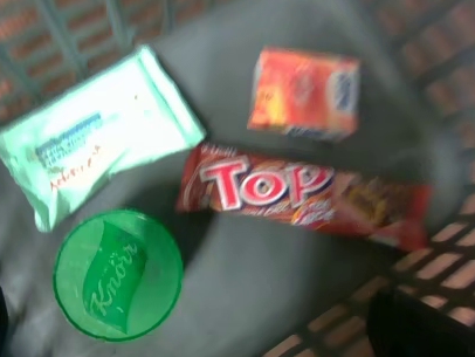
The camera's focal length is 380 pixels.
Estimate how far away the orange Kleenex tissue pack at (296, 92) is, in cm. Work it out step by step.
Physical span ≈ 7.4 cm
Edge pixels: (254, 87), (357, 101)
Apparent span = √((357 − 254)² + (101 − 87)²) = 104 px
Depth = focal length × physical span ÷ apparent span = 380 × 7.4 ÷ 104 = 27.0 cm
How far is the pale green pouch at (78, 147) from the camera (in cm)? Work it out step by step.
Physical span ≈ 12.6 cm
Edge pixels: (18, 183), (177, 90)
Apparent span = √((177 − 18)² + (183 − 90)²) = 184 px
Depth = focal length × physical span ÷ apparent span = 380 × 12.6 ÷ 184 = 26.0 cm
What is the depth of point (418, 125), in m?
0.293
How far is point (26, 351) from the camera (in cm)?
25.9
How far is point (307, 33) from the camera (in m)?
0.302
